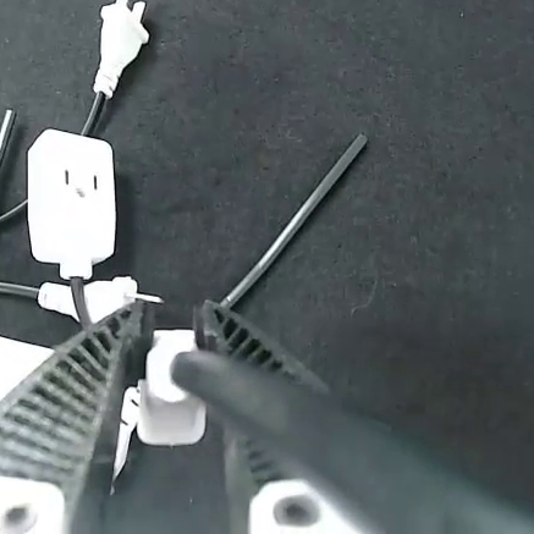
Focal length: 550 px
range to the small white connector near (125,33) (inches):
9.9
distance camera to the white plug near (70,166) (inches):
8.4
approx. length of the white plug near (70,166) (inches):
2.2
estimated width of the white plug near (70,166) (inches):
1.3
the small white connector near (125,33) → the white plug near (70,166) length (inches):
3.0
